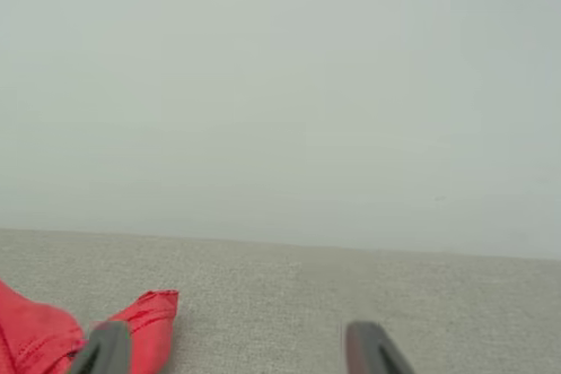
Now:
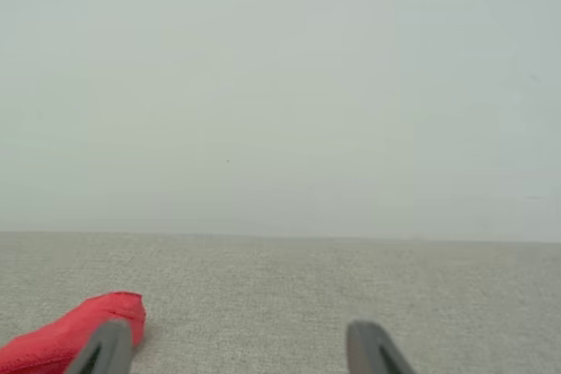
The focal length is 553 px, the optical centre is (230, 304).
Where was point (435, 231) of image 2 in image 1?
[467, 244]
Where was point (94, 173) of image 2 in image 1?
[119, 173]
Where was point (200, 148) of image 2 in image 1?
[229, 151]
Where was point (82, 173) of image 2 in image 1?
[108, 173]
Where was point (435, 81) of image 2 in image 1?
[475, 90]
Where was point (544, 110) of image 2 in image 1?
out of view
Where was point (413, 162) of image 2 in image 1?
[448, 172]
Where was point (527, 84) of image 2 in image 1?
out of view
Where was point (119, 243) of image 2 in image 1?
[144, 246]
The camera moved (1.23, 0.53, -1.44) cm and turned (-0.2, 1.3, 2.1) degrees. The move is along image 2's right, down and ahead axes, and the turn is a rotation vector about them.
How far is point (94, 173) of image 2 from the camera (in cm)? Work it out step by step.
Same point in image 1: (119, 173)
Lens distortion: small
Without the rotation = (119, 173) rotated by (0.2, -1.3, -2.1) degrees = (101, 175)
Parallax in x = 101 − 94 = 7 px, too small to triangulate
Depth ≈ 65.0 cm
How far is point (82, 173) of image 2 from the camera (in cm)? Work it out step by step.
Same point in image 1: (108, 173)
Lens distortion: small
Without the rotation = (108, 173) rotated by (0.2, -1.3, -2.1) degrees = (90, 175)
Parallax in x = 90 − 82 = 8 px, too small to triangulate
Depth ≈ 65.3 cm
